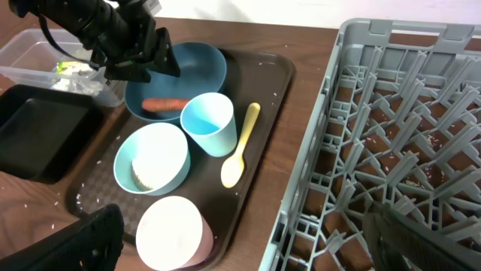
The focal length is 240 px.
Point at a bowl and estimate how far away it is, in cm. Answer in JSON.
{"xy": [155, 143], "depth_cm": 40.9}
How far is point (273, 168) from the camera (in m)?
0.37
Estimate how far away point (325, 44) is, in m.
0.50
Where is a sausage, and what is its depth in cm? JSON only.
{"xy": [154, 105], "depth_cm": 45.3}
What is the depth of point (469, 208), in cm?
28.6
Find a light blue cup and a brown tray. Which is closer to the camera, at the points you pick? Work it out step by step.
Light blue cup: at (207, 121), depth ≈ 39.0 cm
Brown tray: at (259, 71), depth ≈ 48.9 cm
Depths: 39.0 < 48.9
Answer: light blue cup
